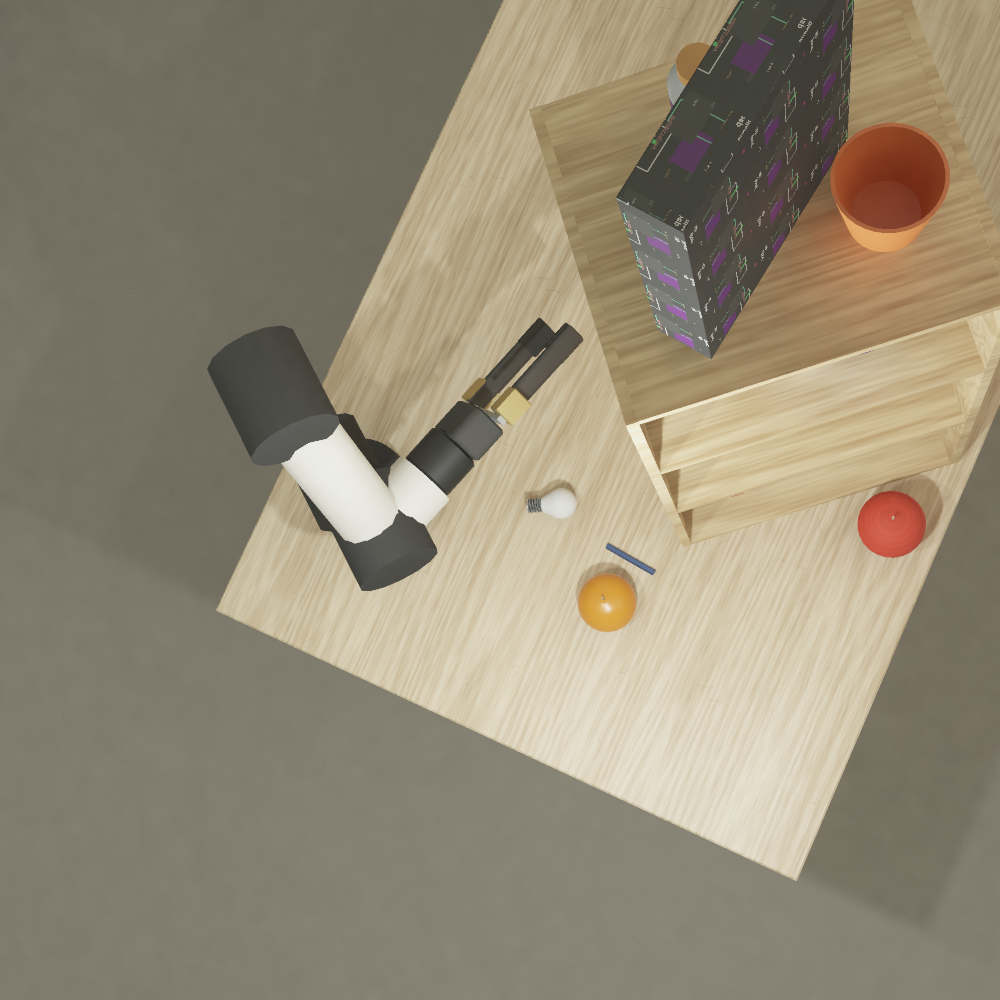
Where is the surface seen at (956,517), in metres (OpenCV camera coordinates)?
(0.706, 0.027, 2.588)

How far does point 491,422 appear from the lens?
167.1cm

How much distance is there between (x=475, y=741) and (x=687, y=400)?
4.859ft

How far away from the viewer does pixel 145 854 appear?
2.722m

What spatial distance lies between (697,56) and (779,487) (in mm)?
693

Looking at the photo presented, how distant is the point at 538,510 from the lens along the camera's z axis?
6.024ft

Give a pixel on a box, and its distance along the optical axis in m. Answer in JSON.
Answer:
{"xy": [738, 162], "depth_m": 1.021}

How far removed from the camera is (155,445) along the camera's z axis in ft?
9.366

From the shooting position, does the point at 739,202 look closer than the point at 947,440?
Yes

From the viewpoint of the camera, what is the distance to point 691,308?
115.3 cm

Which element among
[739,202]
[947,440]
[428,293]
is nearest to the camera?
[739,202]

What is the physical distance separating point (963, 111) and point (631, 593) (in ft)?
2.142

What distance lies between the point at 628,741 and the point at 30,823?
1.366 meters

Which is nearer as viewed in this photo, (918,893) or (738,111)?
(738,111)

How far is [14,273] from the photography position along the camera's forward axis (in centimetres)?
296.6

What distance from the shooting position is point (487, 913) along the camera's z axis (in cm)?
260.5

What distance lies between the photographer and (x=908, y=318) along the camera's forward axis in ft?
4.079

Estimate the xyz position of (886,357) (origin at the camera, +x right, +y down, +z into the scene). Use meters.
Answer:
(0.330, -0.122, 1.430)
